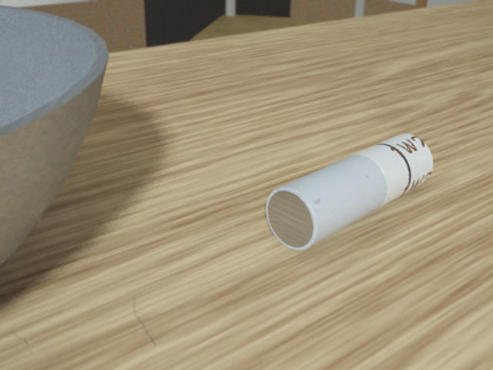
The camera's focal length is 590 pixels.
The distance from the camera to the spot at (58, 12) minus the distance to the spot at (55, 115) comes out to 414.0 centimeters.
Along the camera's viewing axis, the battery @ (347, 190) is 18.9 centimeters out.
Measured from the camera, the spot at (489, 107) is 32.5 centimeters away.
From the lens, the spot at (236, 338) is about 15.0 centimeters away.
The spot at (443, 348) has a depth from the camera of 14.9 centimeters.
